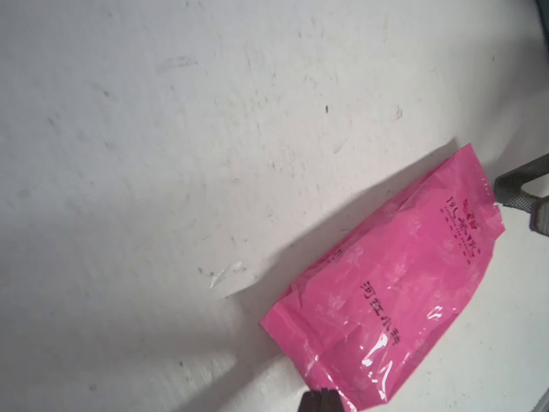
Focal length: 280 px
The surface at (428, 125) nearer to the lens than the surface at (271, 406)? (yes/no) No.
please estimate depth for the surface at (371, 154)
Measure in m. 0.131 m.
The surface at (460, 267) — depth (m)? 0.130 m.
Are the camera and the surface at (492, 217) separated by more than 0.09 m? (yes/no) Yes.
Need depth of the surface at (417, 239) from the camera. Measure in m. 0.120 m.
Would the surface at (479, 340) be more than 0.14 m from the camera in this shot? (yes/no) Yes.
